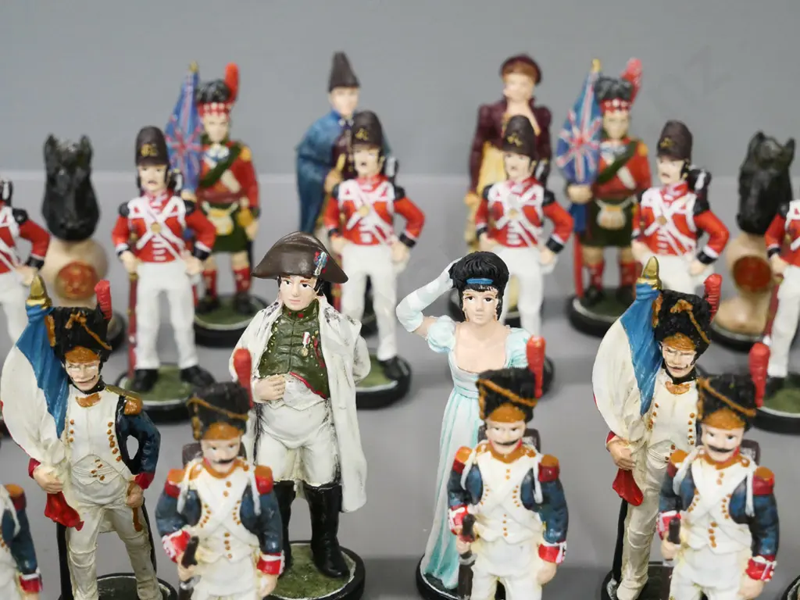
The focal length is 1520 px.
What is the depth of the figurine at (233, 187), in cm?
46.3
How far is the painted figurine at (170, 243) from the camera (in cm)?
41.7
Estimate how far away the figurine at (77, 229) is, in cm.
52.4
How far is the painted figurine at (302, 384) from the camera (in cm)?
32.8
